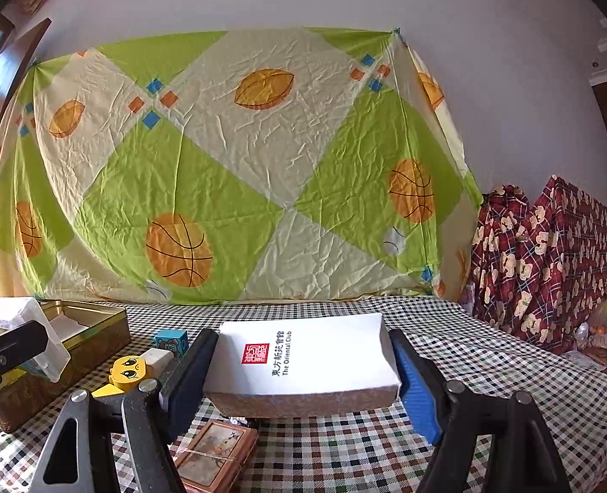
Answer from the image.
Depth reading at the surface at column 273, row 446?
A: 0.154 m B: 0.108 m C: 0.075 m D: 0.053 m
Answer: A
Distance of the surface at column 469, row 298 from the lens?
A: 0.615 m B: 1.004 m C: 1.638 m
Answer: A
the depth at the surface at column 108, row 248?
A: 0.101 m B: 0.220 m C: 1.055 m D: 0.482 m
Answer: D
